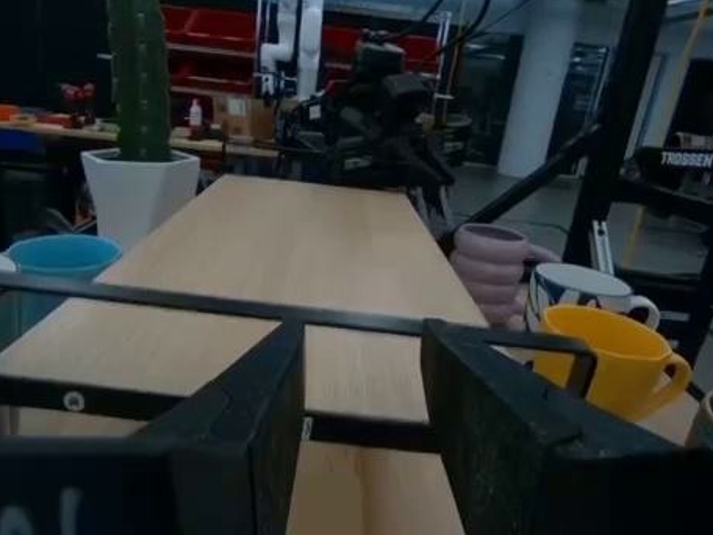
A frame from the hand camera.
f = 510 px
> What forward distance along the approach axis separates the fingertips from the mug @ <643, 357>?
Something like 9.0 inches.
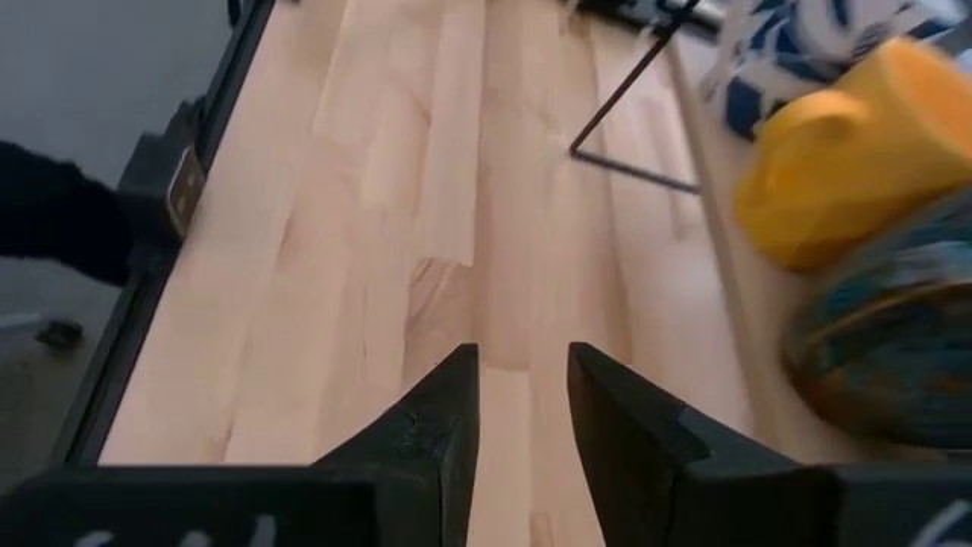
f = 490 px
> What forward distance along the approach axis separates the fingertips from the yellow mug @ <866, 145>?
Something like 5.1 inches.
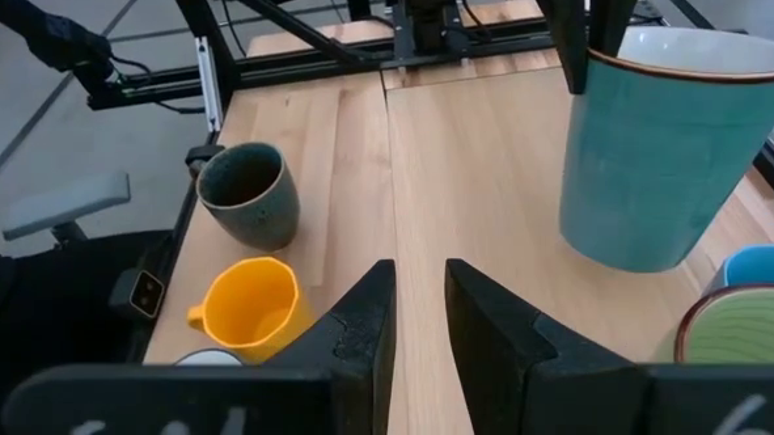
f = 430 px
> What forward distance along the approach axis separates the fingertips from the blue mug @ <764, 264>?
Something like 8.6 inches.
